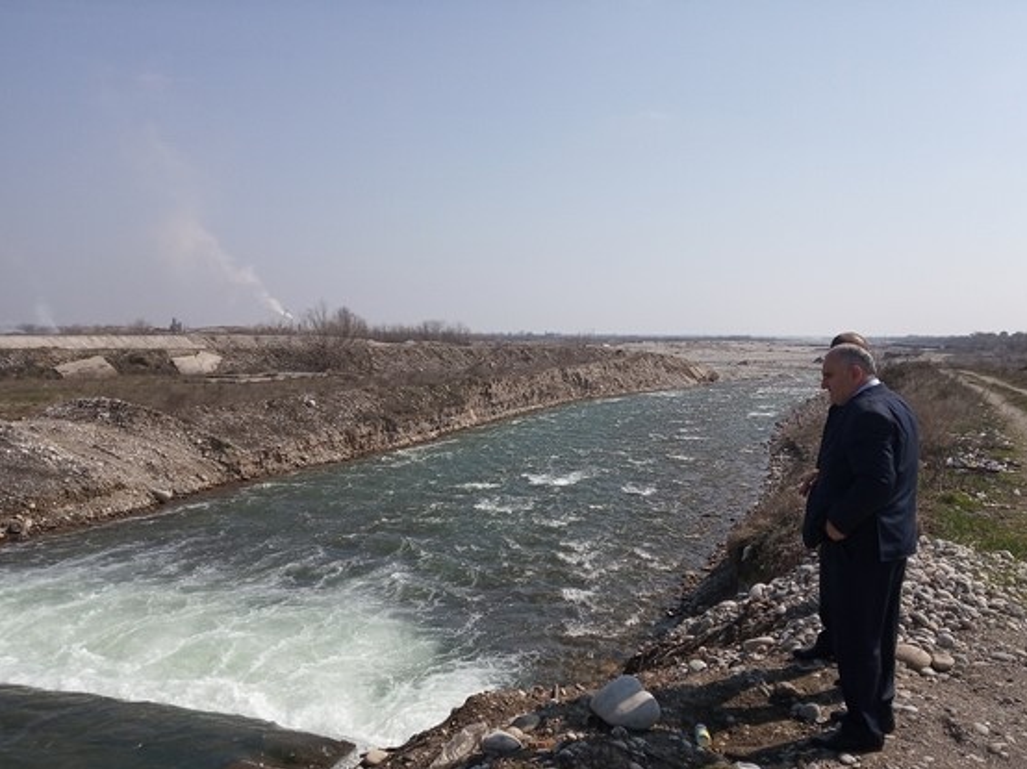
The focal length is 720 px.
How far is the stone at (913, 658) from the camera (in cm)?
642.0
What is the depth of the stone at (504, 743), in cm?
505.9
